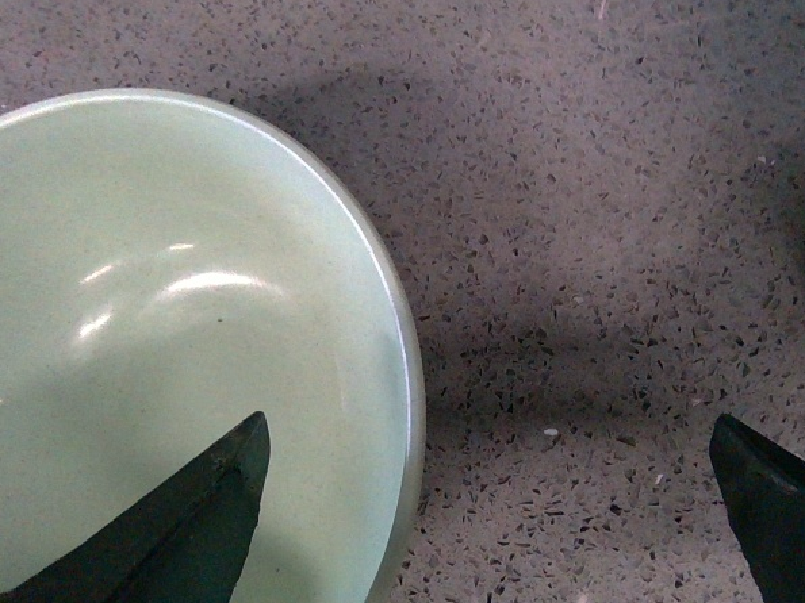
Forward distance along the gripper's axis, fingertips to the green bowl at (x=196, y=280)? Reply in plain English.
Measured along the approach axis, the fingertips are short of the green bowl at (x=196, y=280) by 5.5 centimetres.

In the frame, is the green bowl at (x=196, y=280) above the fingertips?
Yes.

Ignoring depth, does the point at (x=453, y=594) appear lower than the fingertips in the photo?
Yes.

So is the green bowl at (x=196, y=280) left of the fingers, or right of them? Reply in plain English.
The lateral correction needed for the green bowl at (x=196, y=280) is to the left.

